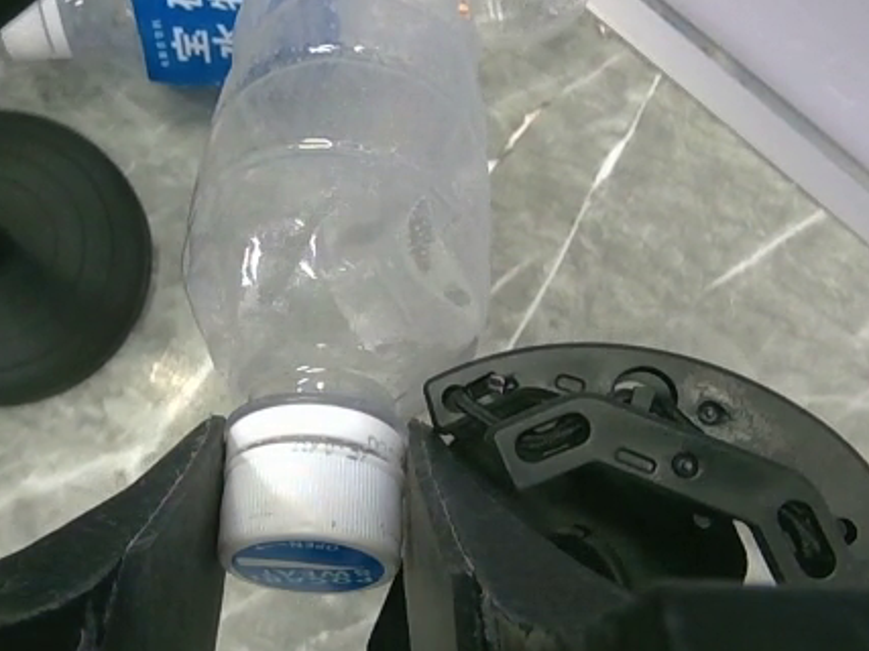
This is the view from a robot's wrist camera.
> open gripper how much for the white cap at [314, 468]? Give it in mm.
28 mm
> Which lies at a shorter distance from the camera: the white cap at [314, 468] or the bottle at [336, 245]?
The white cap
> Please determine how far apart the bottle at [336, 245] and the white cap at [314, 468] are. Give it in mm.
45 mm
